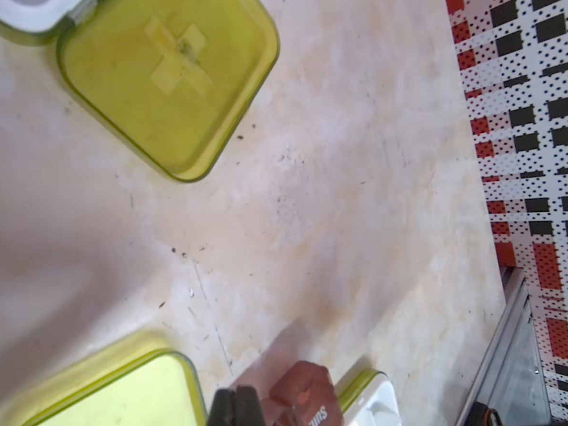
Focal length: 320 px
Q: Ranking the small brown pillbox at (303, 411) and the spot at (542, 384) by distance from the camera, which comes out farther?
A) the small brown pillbox at (303, 411)
B) the spot at (542, 384)
A: B) the spot at (542, 384)
Q: The spot at (355, 378) and the spot at (248, 45): which is further from the camera?
A) the spot at (355, 378)
B) the spot at (248, 45)
A: A) the spot at (355, 378)
Q: Say the depth of the spot at (26, 79).
A) 98 millimetres
B) 159 millimetres
C) 414 millimetres
D) 257 millimetres
A: A) 98 millimetres
Q: what depth is the spot at (344, 39) at
A) 497 millimetres
B) 232 millimetres
C) 108 millimetres
D) 1064 millimetres
A: B) 232 millimetres
Q: Estimate the camera's range to the spot at (191, 392).
A) 63 millimetres
B) 29 millimetres
C) 297 millimetres
D) 137 millimetres
A: D) 137 millimetres
Q: How far is the small brown pillbox at (303, 411) from the spot at (355, 378)?
A) 82 millimetres
B) 40 millimetres
C) 170 millimetres
A: A) 82 millimetres
Q: How far is it from the spot at (546, 22) over to the spot at (248, 45)?
A) 372 millimetres
B) 248 millimetres
C) 558 millimetres
A: A) 372 millimetres
